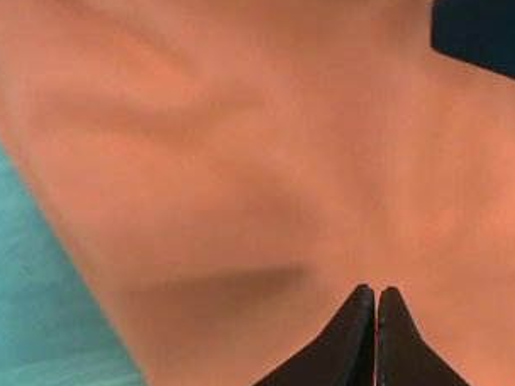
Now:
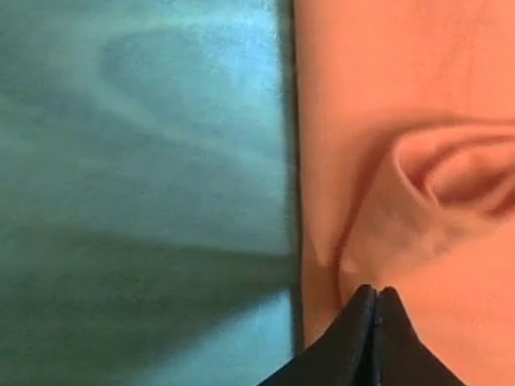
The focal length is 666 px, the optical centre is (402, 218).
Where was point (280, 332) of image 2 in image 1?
out of view
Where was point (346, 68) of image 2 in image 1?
out of view
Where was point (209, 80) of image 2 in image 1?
out of view
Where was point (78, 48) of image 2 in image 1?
out of view
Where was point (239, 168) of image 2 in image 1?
out of view
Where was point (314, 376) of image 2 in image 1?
on the gripper
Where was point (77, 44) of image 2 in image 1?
out of view
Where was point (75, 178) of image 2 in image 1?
out of view
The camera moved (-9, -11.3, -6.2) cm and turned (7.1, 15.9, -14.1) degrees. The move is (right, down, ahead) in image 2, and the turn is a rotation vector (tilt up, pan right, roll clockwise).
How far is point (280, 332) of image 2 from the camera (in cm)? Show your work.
Same point in image 1: out of view, so can't triangulate
Depth by eye ~ 15.6 cm
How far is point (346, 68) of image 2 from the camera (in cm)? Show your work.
Same point in image 1: out of view, so can't triangulate
Depth by eye ~ 13.9 cm
